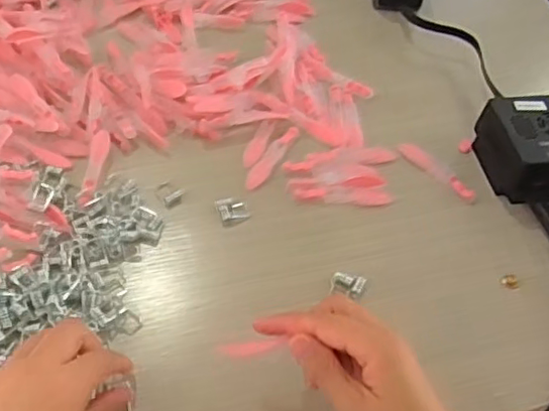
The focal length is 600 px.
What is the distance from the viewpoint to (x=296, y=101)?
53.7 centimetres

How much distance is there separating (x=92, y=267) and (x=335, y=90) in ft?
0.90

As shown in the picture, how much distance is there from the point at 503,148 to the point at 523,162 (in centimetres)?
2.4

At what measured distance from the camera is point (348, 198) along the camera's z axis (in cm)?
47.8

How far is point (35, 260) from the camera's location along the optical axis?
42.3cm

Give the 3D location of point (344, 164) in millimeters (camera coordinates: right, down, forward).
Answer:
(58, -34, 503)

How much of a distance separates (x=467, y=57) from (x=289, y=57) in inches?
6.85

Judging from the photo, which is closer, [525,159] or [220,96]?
[525,159]

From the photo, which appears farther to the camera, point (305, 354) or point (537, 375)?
point (537, 375)

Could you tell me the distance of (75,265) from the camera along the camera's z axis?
1.370ft

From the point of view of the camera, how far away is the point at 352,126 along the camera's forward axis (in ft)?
1.74

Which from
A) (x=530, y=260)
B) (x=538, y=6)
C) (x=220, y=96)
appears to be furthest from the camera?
(x=538, y=6)

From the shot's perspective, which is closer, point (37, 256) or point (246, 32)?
point (37, 256)

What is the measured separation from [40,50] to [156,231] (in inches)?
8.77

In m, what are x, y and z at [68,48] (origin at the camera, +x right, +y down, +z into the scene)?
(-0.196, -0.149, 0.557)

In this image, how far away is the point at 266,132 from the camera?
51.8cm

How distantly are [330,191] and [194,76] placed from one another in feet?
0.56

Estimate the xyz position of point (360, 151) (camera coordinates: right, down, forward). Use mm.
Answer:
(74, -46, 517)

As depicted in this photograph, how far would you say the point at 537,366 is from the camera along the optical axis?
41.8 cm

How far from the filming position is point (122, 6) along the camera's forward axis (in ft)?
1.99

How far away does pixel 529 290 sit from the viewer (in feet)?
1.46

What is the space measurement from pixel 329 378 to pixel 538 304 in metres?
0.20

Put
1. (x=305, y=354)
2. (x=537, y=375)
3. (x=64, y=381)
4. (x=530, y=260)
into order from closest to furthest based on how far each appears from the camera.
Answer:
(x=64, y=381) → (x=305, y=354) → (x=537, y=375) → (x=530, y=260)
